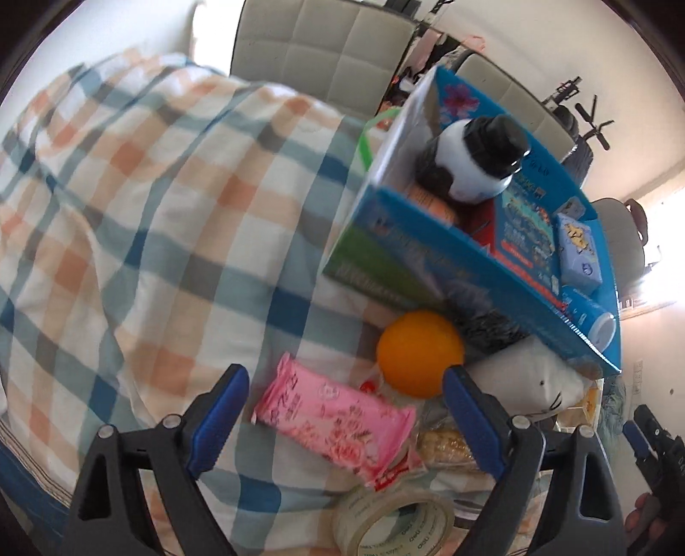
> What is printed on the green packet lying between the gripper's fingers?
The packet is pink, with a floral print.
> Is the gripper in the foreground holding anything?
No, its fingers are open and nothing is gripped between them.
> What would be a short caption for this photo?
Gripper over a cluttered table with a box of items
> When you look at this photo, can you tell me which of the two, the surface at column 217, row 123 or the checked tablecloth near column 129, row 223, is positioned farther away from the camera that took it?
The surface at column 217, row 123.
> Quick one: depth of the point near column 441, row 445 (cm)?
17.7 cm.
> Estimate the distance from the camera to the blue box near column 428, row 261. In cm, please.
13.6 cm.
